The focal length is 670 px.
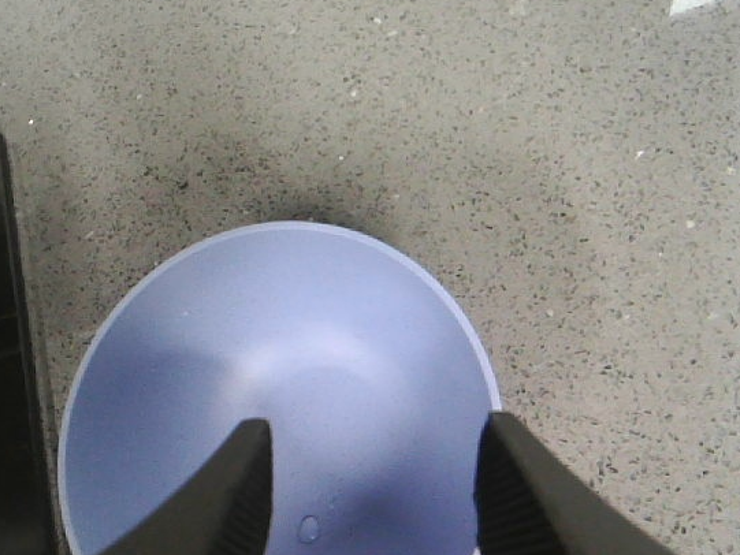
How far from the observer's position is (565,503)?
3.29 inches

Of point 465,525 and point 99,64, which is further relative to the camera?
point 99,64

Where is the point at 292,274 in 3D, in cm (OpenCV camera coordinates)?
(-3.2, -0.1, 27.7)

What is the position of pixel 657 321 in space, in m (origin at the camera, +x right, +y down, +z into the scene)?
(0.123, 0.019, 0.285)

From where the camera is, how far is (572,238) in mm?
300

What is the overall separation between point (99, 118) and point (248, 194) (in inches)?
3.87

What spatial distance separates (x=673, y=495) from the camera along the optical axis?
0.266 metres

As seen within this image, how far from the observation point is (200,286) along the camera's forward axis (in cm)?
27.3

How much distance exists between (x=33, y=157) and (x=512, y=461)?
0.346 m

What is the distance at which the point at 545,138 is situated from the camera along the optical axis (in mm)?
316

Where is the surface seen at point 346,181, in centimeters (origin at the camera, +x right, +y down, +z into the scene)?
(-1.1, -4.7, 32.8)

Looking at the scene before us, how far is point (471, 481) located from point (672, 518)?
9.1 centimetres

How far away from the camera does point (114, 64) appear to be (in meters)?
0.372

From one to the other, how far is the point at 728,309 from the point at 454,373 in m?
0.128

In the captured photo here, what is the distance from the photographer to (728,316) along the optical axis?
28.1 centimetres

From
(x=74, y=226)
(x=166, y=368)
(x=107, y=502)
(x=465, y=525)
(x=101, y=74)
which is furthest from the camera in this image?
(x=101, y=74)

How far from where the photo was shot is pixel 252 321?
0.979 ft

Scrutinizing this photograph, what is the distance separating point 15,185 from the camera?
360mm

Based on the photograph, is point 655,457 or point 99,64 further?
point 99,64

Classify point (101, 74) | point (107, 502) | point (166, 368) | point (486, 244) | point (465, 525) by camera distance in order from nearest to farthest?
1. point (465, 525)
2. point (107, 502)
3. point (166, 368)
4. point (486, 244)
5. point (101, 74)

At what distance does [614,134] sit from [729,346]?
0.352ft

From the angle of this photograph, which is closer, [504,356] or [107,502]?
[107,502]

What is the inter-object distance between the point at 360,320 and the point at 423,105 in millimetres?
120
